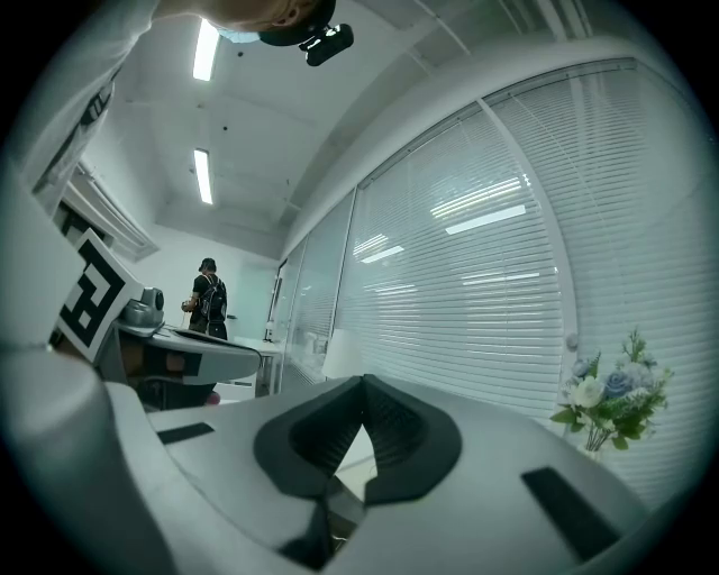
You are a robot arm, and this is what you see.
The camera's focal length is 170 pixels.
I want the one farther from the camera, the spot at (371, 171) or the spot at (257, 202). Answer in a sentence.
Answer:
That would be the spot at (257, 202).
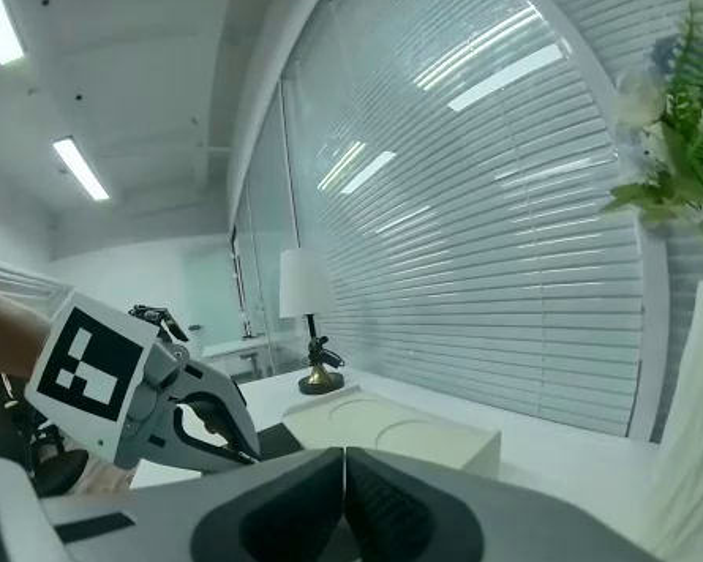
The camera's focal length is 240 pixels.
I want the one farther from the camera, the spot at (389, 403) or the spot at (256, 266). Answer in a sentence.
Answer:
That would be the spot at (256, 266).
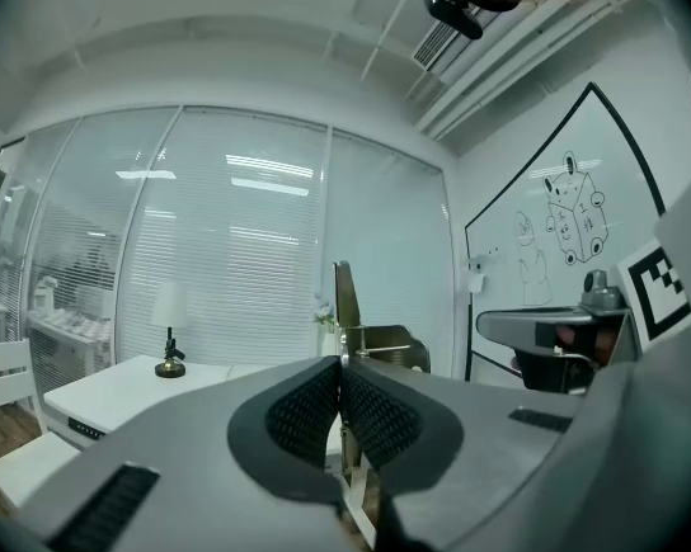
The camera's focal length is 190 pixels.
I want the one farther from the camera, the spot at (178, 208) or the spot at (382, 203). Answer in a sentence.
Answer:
That would be the spot at (382, 203).
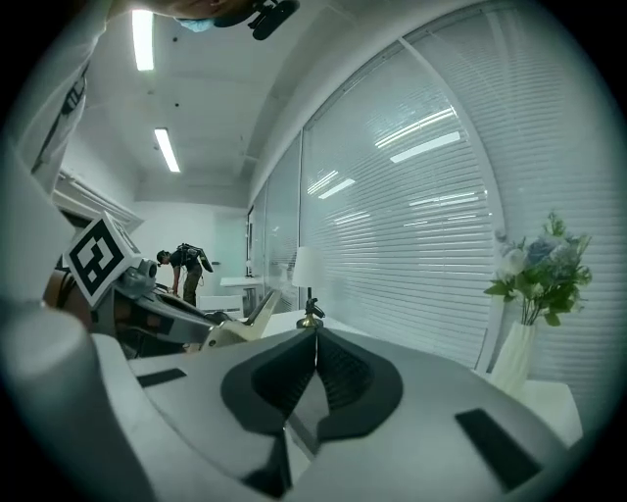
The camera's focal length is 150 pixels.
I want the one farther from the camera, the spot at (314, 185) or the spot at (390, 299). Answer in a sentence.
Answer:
That would be the spot at (314, 185).
